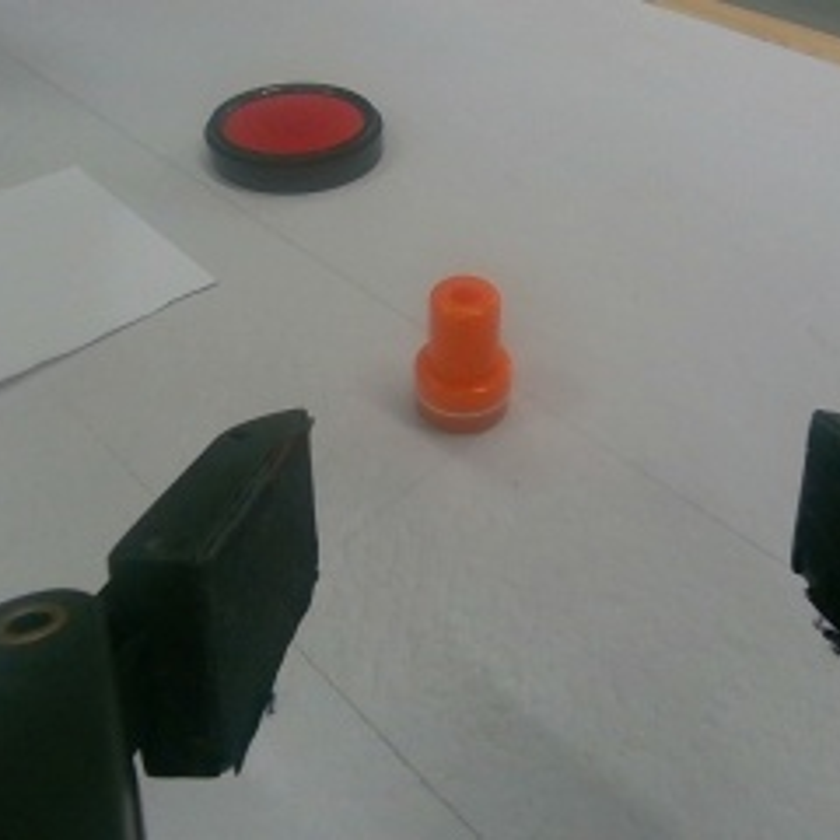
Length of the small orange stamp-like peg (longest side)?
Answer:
Approximately 1.6 in.
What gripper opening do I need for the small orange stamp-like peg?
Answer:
The small orange stamp-like peg: about 0.9 in.
